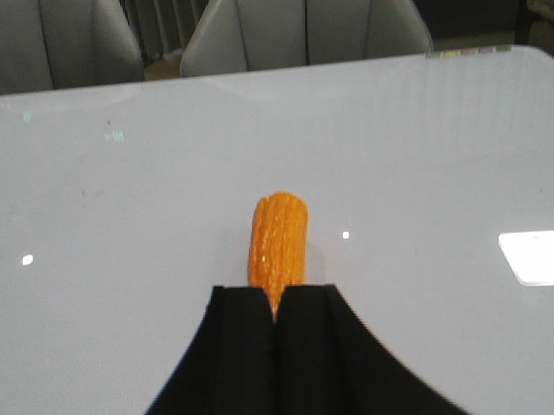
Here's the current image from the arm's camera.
How far does the spot at pixel x=260, y=321 lie from the point of view of this shot (cm)? Number only.
Answer: 10.3
How far does the spot at pixel x=78, y=275 lie from the point of view of this shot (cm)? Number only.
Answer: 41.3
Is the distance from the camera to the spot at pixel x=133, y=244 smaller than the distance from the camera to the spot at pixel x=423, y=411? True or false?
Answer: False.
Looking at this photo, what's the depth of the spot at pixel x=318, y=116 (cm)? Number only.
Answer: 65.6
what depth is the spot at pixel x=444, y=120 at
(Unit: cm) Number only.
Answer: 60.5
Give the depth of the spot at pixel x=496, y=64 relative to the camera. (Unit: cm) Number only.
Answer: 75.8
